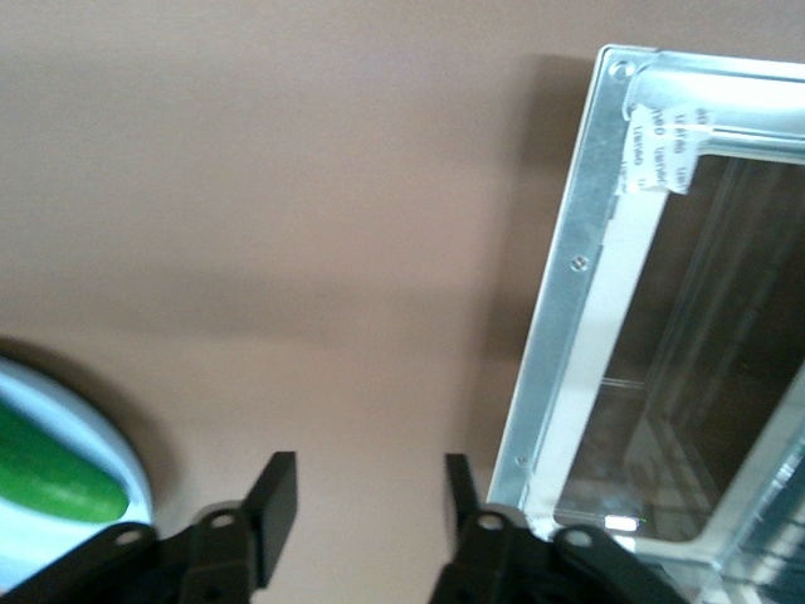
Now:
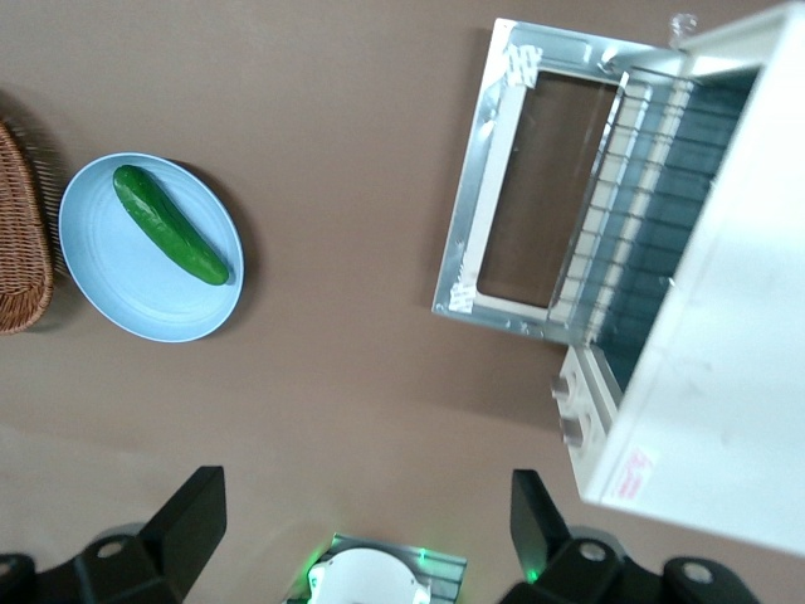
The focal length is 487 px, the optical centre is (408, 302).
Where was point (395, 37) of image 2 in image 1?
[364, 88]
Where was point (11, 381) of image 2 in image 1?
out of view
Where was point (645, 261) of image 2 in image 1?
out of view
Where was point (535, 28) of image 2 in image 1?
[700, 63]
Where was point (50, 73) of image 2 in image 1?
out of view
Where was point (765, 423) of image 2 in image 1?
out of view
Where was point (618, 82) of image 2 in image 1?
out of view
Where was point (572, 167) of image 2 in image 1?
[727, 305]
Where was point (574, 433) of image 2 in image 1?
out of view
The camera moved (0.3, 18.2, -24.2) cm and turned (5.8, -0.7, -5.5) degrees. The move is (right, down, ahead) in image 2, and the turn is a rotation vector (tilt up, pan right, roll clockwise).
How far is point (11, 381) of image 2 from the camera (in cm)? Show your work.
Same point in image 1: out of view, so can't triangulate
Depth by eye ≈ 68.6 cm
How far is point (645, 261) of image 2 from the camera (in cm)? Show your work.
Same point in image 1: out of view, so can't triangulate
Depth by eye ≈ 46.5 cm
